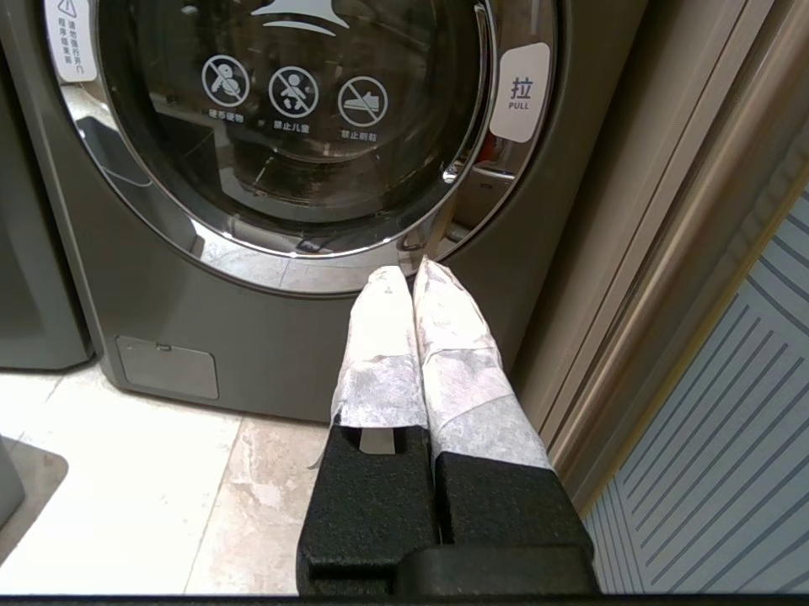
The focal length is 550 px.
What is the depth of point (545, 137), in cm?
60.6
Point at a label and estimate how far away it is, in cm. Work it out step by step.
Pixel: (526, 61)
Edge pixels: (513, 140), (528, 45)
Apparent span = sqrt((528 - 513)^2 + (140 - 45)^2) = 96 px
Physical span ≈ 9.6 cm
Depth = focal length * physical span / apparent span = 550 * 9.6 / 96 = 55.0 cm
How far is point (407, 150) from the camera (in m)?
0.630
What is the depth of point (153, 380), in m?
0.894
